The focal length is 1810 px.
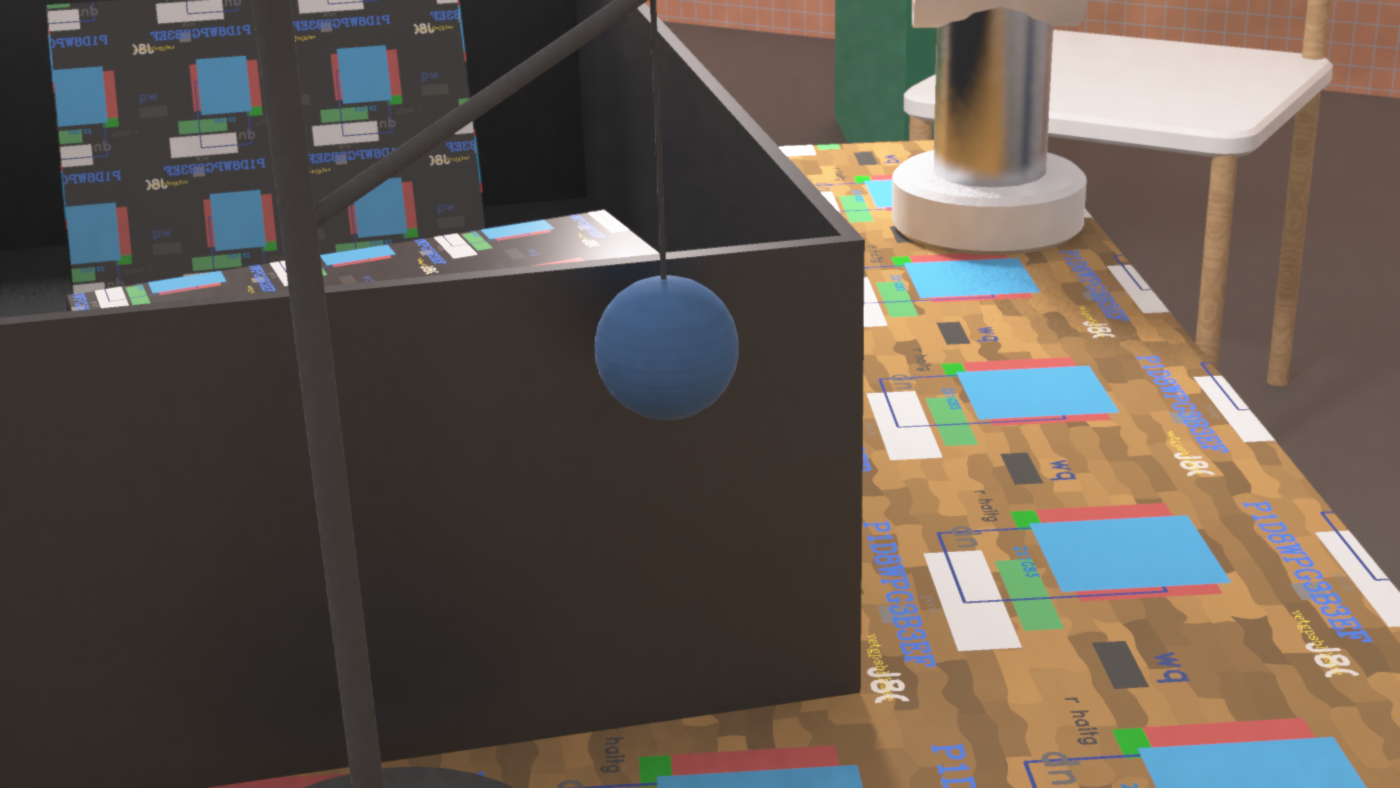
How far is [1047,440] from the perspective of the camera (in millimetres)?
831

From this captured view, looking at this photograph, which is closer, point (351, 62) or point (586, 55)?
point (351, 62)

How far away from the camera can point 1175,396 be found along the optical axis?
0.872 meters

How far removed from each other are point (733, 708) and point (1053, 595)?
0.146 m

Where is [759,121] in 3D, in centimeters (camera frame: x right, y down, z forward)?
(12.7, -58.0, 386.5)

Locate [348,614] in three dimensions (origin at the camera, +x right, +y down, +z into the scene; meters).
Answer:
(-0.096, 0.060, 0.495)

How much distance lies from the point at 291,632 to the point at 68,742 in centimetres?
8.0

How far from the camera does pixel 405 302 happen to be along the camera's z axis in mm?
553

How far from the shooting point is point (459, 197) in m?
0.945

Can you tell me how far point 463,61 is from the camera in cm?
95.6

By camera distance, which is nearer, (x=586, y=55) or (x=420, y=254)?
(x=420, y=254)

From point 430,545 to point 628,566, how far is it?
0.067 metres

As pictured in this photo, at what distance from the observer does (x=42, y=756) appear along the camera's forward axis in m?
0.587

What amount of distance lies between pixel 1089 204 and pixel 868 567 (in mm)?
2671

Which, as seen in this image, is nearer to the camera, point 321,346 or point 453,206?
point 321,346

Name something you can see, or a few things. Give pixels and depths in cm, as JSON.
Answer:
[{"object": "box", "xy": [204, 135], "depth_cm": 92.7}]

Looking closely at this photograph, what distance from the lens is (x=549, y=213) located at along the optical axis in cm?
114.8

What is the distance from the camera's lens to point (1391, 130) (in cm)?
366.9
